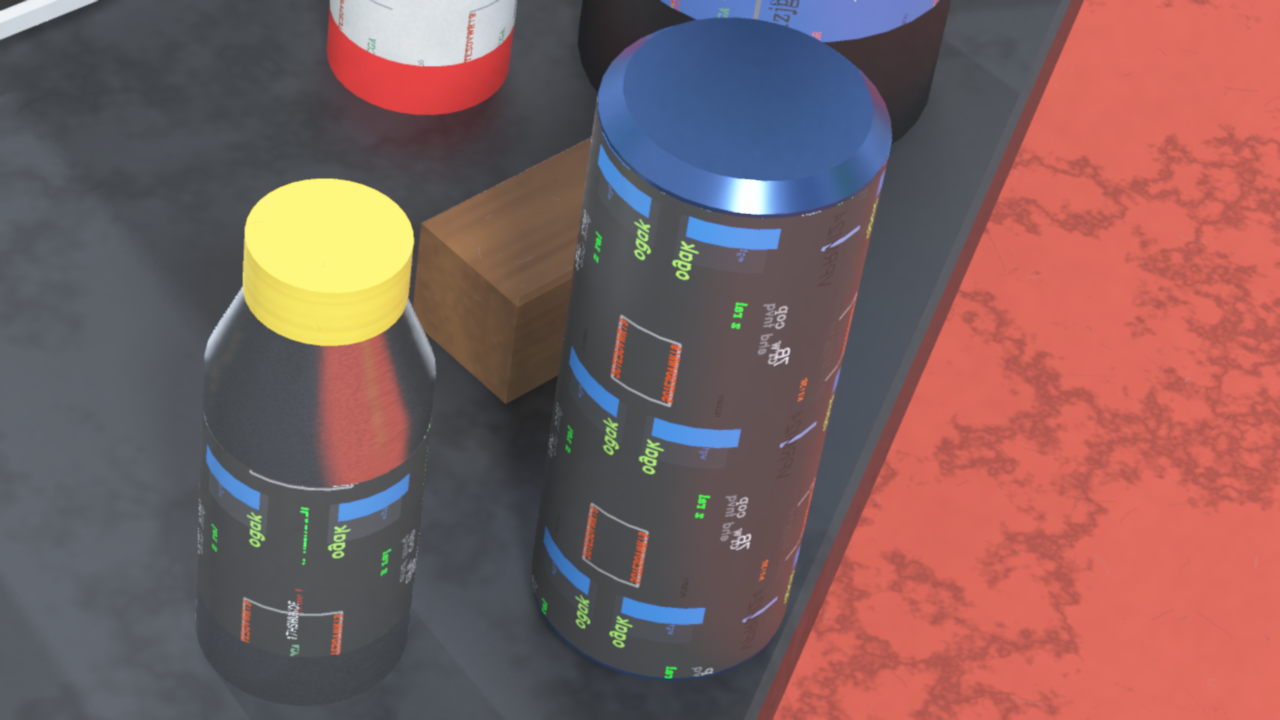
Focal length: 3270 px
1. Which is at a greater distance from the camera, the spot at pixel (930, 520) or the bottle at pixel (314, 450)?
The spot at pixel (930, 520)
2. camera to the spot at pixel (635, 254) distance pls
58.1 centimeters
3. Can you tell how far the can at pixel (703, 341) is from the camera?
58.7 centimeters
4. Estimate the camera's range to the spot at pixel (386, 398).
59.3 centimeters
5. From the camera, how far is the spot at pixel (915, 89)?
77.9 centimeters
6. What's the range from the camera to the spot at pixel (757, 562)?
63.5 centimeters
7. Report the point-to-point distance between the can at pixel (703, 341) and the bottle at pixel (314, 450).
7.3 centimeters
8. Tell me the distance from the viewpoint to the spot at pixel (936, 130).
79.1 centimeters
